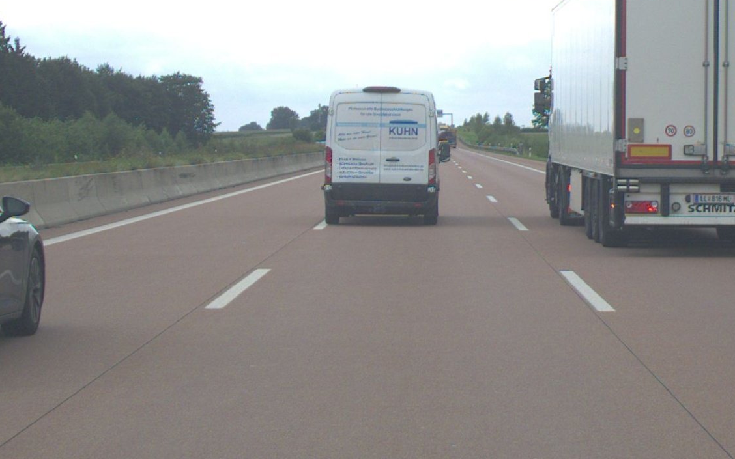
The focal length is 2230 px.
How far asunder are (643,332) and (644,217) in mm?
10206

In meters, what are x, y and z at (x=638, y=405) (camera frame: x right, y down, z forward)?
(1.56, 1.01, 12.88)

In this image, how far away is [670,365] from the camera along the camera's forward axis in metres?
15.0

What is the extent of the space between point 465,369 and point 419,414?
2435 mm

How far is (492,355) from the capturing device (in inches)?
622

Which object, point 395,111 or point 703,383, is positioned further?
point 395,111

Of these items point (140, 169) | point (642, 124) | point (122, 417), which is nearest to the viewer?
point (122, 417)

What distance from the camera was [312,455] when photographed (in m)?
10.8

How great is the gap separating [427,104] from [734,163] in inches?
413

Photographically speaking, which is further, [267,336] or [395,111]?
[395,111]

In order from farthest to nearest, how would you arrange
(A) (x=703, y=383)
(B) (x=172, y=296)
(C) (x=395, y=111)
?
1. (C) (x=395, y=111)
2. (B) (x=172, y=296)
3. (A) (x=703, y=383)

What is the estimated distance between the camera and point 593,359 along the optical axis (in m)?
15.5

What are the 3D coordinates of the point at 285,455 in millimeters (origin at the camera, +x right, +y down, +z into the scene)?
(-399, 1090, 10886)

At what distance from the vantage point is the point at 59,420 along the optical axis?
1211 cm

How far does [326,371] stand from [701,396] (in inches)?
104

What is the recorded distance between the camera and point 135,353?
1586cm

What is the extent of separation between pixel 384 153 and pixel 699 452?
86.1 feet

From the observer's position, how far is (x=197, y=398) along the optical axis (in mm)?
13188

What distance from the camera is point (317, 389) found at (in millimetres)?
13647

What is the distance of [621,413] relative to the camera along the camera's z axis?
12.5 metres

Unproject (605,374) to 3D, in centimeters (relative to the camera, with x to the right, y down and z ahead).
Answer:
(155, 94, 1458)

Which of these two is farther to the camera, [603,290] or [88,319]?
[603,290]

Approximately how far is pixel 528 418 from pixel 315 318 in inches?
269
